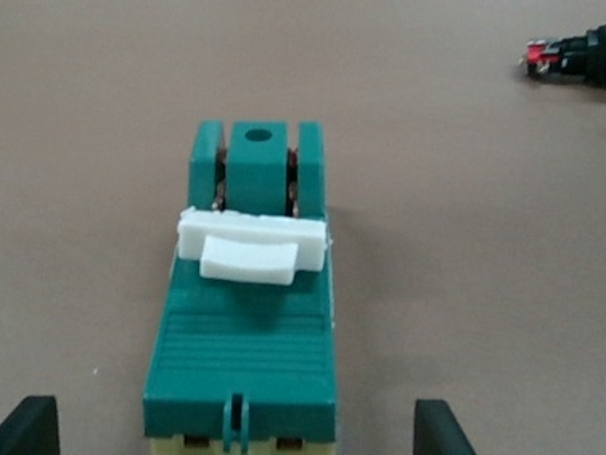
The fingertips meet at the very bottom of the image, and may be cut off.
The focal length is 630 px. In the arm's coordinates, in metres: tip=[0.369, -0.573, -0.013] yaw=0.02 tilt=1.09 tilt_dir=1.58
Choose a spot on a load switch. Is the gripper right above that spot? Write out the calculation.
Load switch: pixel (246, 322)
Where the gripper would land: (235, 435)
Gap right in the picture ≈ 0.003 m
Gap up in the picture ≈ 0.010 m
Picture right, in the arm's axes = (cos(yaw), sin(yaw)) = (cos(0.02), sin(0.02)) = (1.000, 0.020)
Picture up, in the arm's axes = (-sin(yaw), cos(yaw)) = (-0.020, 1.000)
Move = gap right · picture right + gap up · picture up = 0.003 · (1.000, 0.020) + 0.010 · (-0.020, 1.000) = (0.003, 0.010) m
Goal = tip + move = (0.369, -0.573) + (0.003, 0.010) = (0.372, -0.563) m
Length of the move = √(0.003² + 0.010²) = 0.010 m
Lined up (within 0.02 m)? 0.010 < 0.02, so yes
